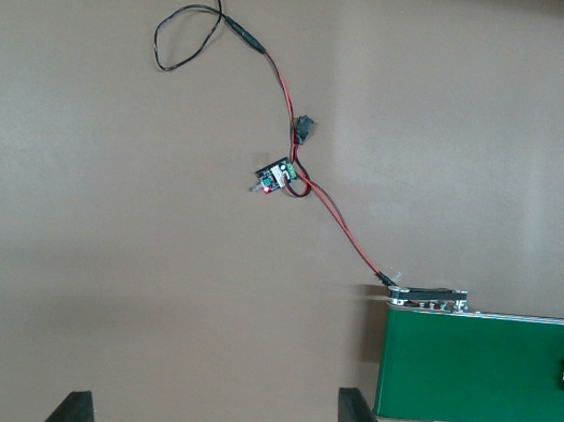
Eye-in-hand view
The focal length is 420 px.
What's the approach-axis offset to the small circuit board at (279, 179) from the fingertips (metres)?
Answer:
approximately 0.427 m
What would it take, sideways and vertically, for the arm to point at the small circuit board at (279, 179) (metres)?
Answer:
right by 0.058 m, then up by 0.113 m
